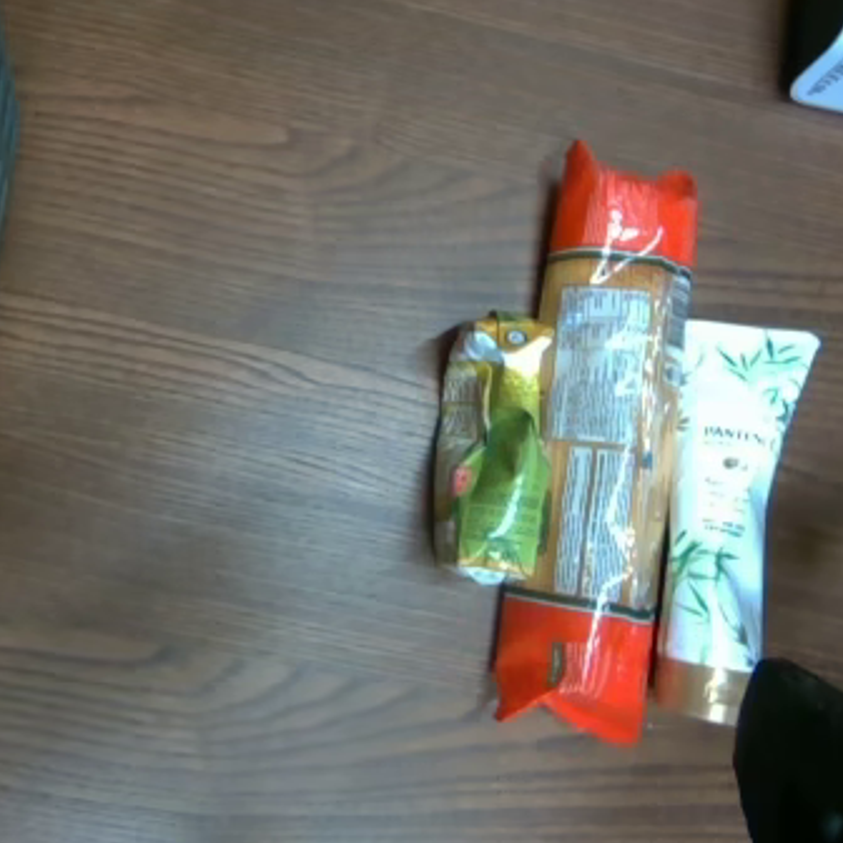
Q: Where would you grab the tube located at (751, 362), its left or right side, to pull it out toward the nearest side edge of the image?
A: right
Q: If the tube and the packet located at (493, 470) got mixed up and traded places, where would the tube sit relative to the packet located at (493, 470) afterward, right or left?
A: left
